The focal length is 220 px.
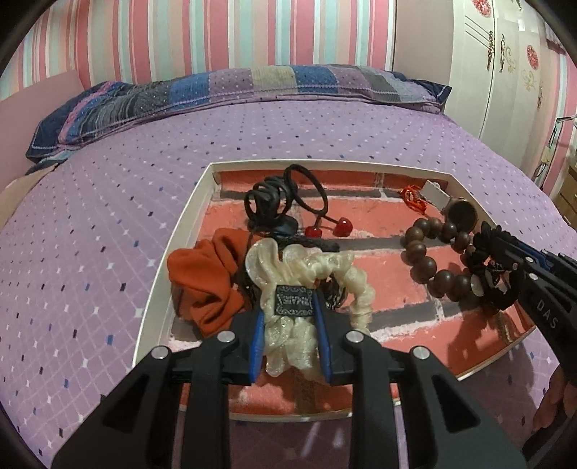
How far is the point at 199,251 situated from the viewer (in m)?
0.124

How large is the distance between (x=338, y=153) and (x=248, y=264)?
0.948 feet

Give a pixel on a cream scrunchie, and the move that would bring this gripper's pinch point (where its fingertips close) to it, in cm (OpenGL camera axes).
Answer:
(313,267), offset (1.2, 1.9, 1.9)

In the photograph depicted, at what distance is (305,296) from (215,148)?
1.131 ft

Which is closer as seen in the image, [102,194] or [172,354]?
[172,354]

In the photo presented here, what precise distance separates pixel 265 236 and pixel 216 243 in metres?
0.067

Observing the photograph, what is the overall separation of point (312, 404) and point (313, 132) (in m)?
0.443

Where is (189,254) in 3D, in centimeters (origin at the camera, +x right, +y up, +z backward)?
(-5.7, -1.0, -11.7)

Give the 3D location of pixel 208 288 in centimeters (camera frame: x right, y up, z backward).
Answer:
(-4.4, -2.7, -11.1)

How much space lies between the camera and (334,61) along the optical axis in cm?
110.6

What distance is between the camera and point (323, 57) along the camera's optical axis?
1.084m

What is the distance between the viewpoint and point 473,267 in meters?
0.151

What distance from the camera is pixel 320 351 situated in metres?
0.077

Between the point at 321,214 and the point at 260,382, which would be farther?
the point at 321,214

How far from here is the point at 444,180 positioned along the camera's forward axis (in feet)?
0.849

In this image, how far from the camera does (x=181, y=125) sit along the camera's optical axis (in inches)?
20.52

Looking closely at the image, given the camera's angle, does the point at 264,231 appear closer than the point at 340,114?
Yes

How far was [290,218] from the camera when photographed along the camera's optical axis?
0.686 feet
